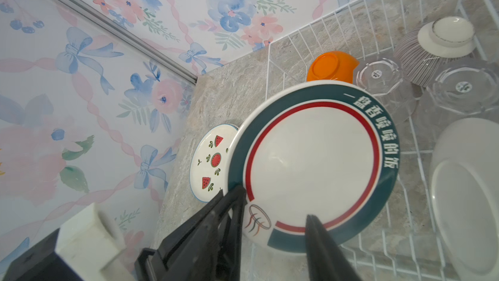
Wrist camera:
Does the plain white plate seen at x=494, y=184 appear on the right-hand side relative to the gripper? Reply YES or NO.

YES

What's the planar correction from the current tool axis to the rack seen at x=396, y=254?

7.8 inches to the right, then 8.4 inches down

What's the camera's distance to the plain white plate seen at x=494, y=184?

6.5 inches

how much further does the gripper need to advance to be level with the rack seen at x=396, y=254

4.2 inches

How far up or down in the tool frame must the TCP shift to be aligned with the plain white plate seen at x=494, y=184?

1.4 inches down

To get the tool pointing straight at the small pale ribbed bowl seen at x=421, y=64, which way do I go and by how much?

9.6 inches to the right, then 0.5 inches up

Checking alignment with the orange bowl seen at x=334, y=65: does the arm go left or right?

right

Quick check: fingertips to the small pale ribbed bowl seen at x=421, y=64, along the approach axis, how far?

9.1 inches

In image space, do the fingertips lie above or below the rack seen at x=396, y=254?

above

